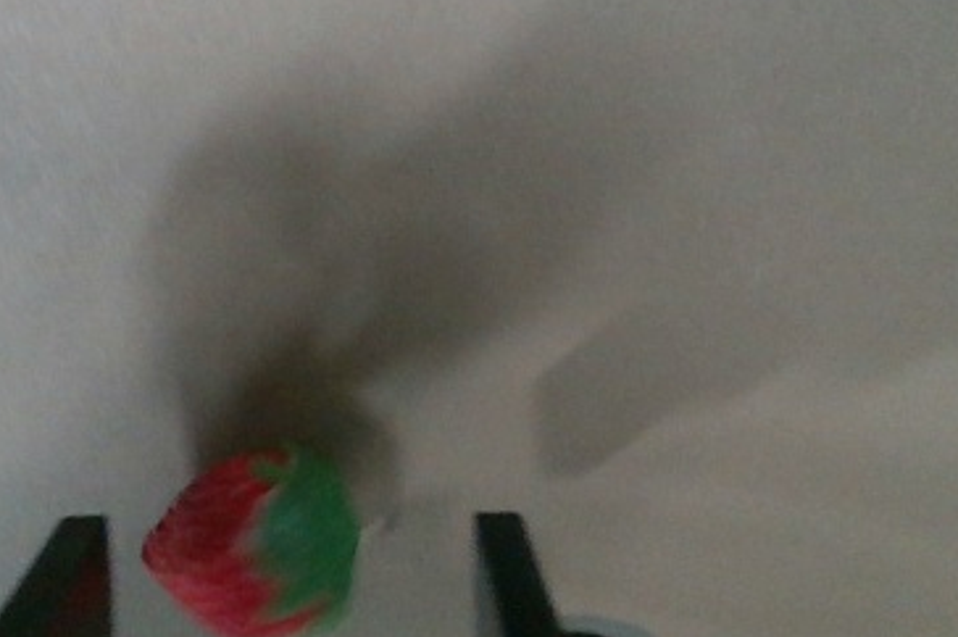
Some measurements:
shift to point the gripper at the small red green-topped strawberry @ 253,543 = left 0.005 meters, up 0.009 meters
